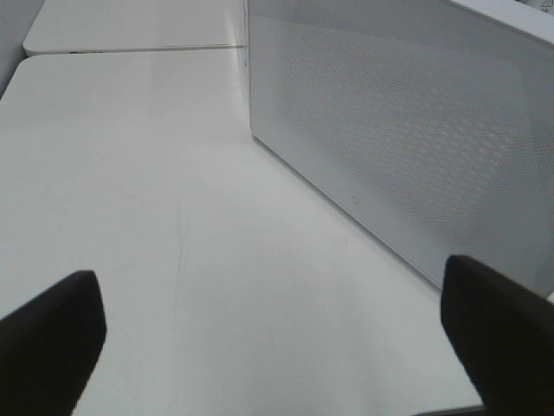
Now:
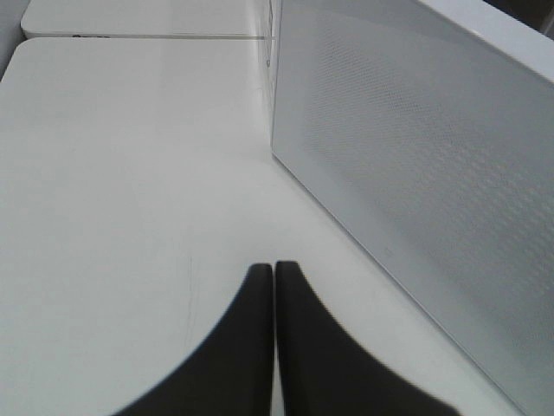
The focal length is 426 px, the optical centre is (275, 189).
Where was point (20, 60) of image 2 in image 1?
[22, 73]
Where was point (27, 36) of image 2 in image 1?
[28, 55]
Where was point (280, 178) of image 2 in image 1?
[259, 155]
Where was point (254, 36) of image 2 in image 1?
[234, 45]
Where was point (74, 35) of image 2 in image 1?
[71, 51]
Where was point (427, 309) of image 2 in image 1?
[394, 250]
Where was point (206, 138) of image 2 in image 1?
[192, 126]
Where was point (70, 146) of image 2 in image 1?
[69, 138]
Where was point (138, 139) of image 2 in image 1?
[131, 130]
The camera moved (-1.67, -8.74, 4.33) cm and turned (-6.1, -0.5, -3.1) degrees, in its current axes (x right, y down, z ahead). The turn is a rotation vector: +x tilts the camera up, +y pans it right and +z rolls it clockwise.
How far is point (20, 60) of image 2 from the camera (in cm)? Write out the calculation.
Match in image 1: (22, 73)
Lens distortion: small
Without the rotation = (22, 73) rotated by (6.1, 0.5, 3.1) degrees = (26, 9)
Parallax in y = 9 - 60 = -51 px
Pixels from centre = 9 - 189 = -180 px
Depth = (focal length * move down - pixels from centre * move ahead) / parallax = (426 * (-8.74) - (-180) * 4.33) / (-51) = (-3723.24 - (-779.4)) / (-51) = -2943.84 / (-51) = 57.7 cm
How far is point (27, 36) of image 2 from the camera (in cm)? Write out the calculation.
Match in image 1: (28, 55)
Lens distortion: small
Without the rotation = (28, 55) rotated by (6.1, 0.5, 3.1) degrees = (32, -10)
Parallax in y = -10 - 36 = -46 px
Pixels from centre = -10 - 189 = -199 px
Depth = (focal length * move down - pixels from centre * move ahead) / parallax = (426 * (-8.74) - (-199) * 4.33) / (-46) = (-3723.24 - (-861.67)) / (-46) = -2861.57 / (-46) = 62.2 cm
